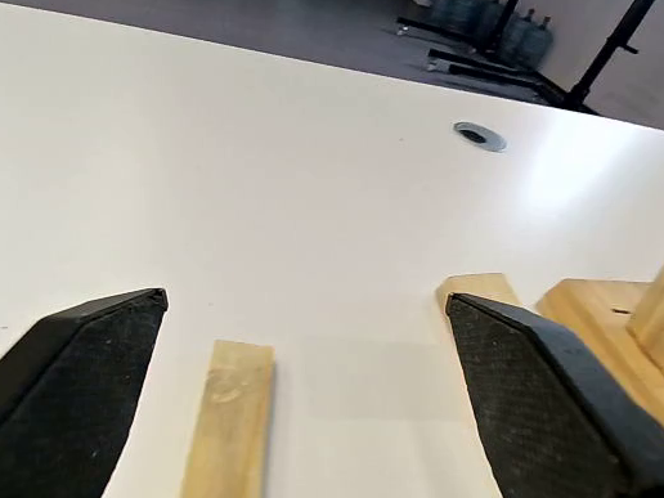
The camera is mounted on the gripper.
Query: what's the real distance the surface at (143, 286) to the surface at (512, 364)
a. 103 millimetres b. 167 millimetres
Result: b
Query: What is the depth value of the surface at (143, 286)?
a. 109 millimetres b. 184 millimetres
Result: b
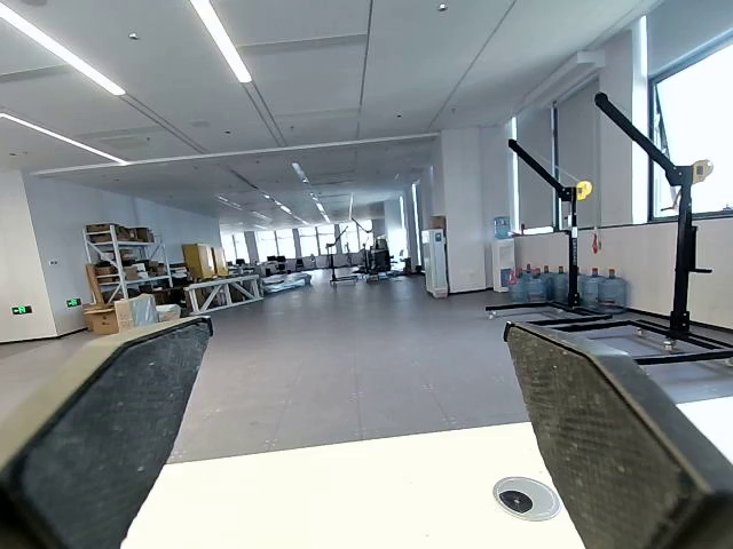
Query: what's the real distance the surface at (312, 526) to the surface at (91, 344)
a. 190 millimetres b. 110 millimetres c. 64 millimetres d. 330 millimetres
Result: d
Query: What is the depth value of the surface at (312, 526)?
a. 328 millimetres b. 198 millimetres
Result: a
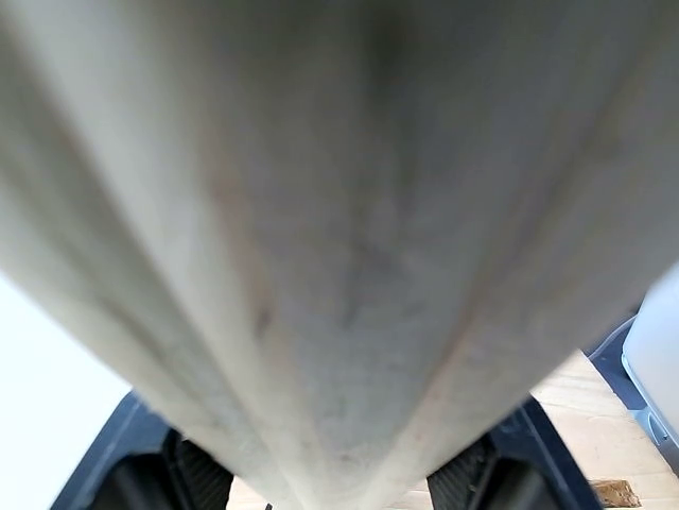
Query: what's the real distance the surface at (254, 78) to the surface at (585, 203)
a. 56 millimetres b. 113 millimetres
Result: a
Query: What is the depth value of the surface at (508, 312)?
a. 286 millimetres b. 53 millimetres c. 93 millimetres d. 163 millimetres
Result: b
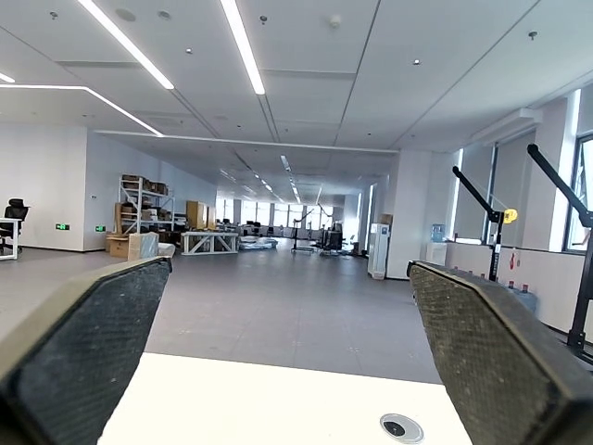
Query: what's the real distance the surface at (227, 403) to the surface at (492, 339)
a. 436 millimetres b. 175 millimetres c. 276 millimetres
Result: a
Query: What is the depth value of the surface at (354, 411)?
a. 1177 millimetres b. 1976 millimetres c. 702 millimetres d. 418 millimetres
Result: d
